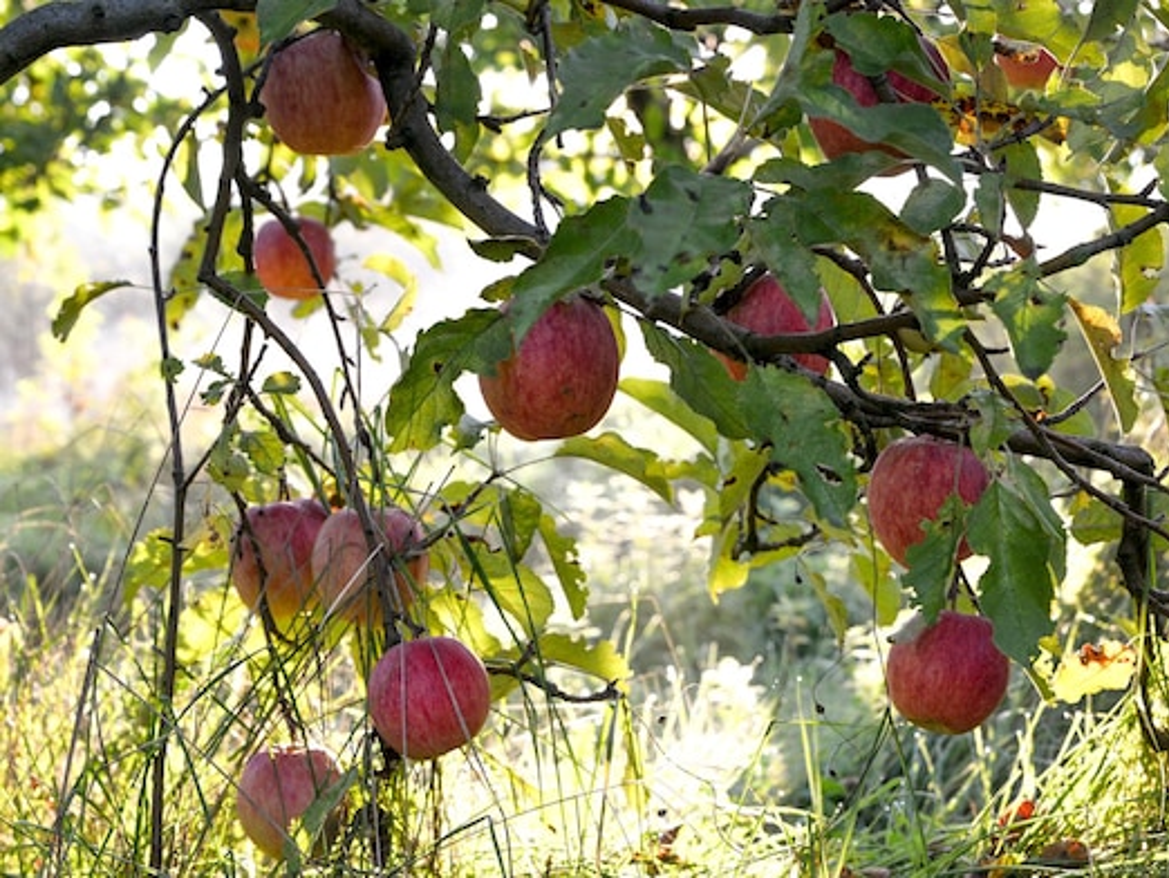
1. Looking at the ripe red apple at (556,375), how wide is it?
About 0.07 metres.
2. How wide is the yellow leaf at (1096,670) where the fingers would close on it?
About 0.03 metres.
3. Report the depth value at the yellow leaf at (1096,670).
About 1.60 metres.
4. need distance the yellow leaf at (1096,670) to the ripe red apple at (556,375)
About 0.53 metres.
